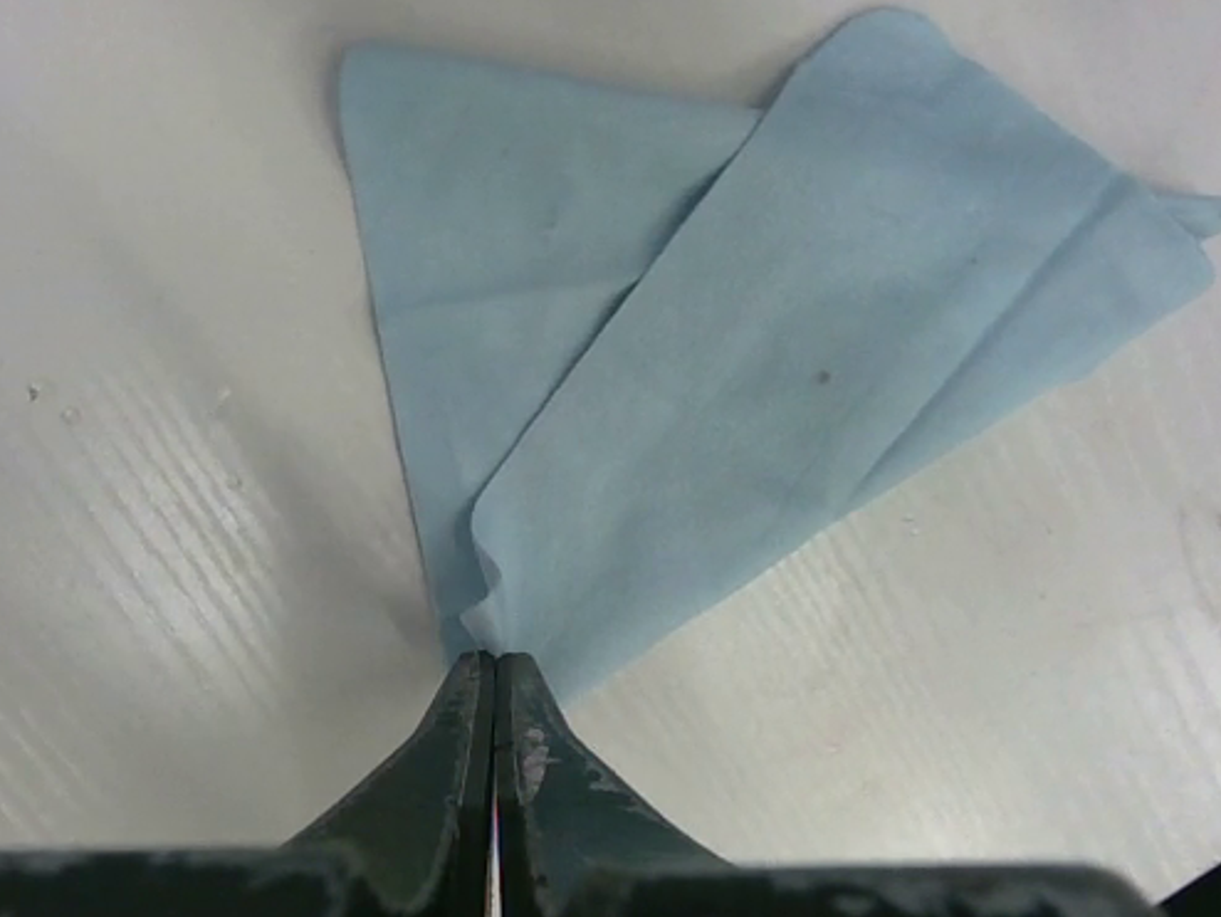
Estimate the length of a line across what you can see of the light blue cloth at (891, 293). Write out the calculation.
Physical span ≈ 13.5 cm
Edges: (390, 384), (1202, 238)
Span in pixels = √((1202 − 390)² + (384 − 238)²) = 825 px
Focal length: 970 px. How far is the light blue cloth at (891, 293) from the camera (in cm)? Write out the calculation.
Depth = focal length × physical span ÷ span in pixels = 970 × 13.5 ÷ 825 = 15.9 cm
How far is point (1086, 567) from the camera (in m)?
0.171
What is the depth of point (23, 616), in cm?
14.6
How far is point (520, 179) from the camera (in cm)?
14.3
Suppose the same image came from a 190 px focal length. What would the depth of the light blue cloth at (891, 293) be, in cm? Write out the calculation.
Depth = focal length × physical span ÷ span in pixels = 190 × 13.5 ÷ 825 = 3.1 cm
